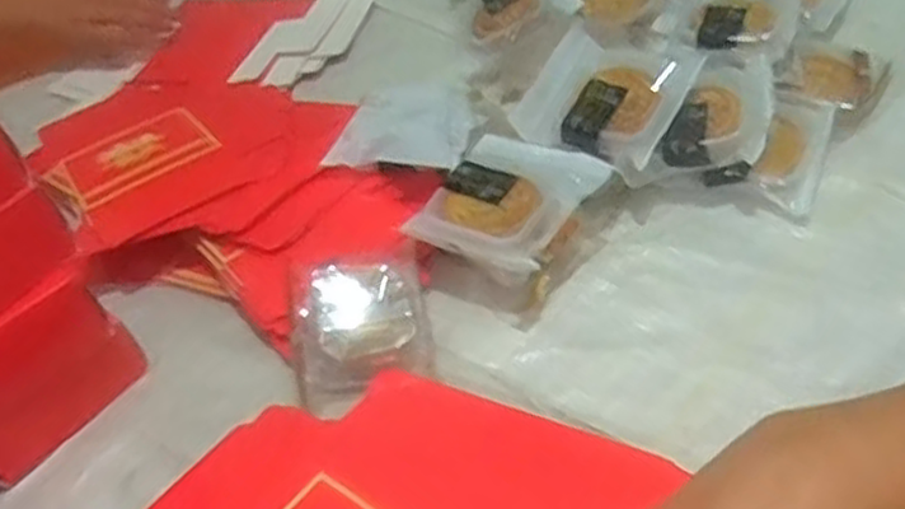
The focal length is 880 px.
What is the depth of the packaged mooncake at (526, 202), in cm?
63.5
